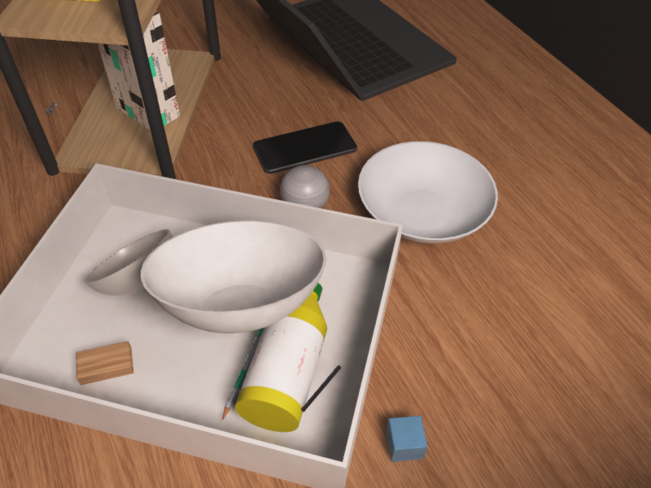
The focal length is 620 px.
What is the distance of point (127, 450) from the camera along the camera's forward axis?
633mm

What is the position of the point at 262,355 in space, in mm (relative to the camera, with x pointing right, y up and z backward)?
(-65, -115, -633)

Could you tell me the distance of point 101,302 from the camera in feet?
2.44

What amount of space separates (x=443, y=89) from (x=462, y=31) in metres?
0.19

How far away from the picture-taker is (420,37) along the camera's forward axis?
1.11m

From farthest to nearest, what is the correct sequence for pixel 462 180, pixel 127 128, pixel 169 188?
pixel 127 128, pixel 462 180, pixel 169 188

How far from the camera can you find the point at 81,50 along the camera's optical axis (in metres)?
1.09

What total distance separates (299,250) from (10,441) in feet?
1.18

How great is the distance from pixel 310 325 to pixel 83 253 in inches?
13.07

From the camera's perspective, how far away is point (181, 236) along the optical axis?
2.295 feet

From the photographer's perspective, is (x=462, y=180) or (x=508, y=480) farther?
(x=462, y=180)

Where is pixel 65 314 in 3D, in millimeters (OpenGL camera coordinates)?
(-308, -83, -733)

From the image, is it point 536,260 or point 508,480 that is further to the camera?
point 536,260

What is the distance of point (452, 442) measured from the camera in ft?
2.12

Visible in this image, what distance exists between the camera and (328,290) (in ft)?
2.50

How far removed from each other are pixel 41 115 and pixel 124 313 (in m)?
0.42

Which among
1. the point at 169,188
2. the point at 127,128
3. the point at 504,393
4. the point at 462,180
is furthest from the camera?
the point at 127,128

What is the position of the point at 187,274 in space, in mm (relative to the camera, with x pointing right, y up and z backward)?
(-155, -34, -693)

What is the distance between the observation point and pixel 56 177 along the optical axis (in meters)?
0.88

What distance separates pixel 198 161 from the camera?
911 millimetres

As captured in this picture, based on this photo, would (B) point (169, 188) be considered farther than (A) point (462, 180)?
No

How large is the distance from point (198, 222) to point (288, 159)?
6.63 inches

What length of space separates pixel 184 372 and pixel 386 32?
73.3 cm
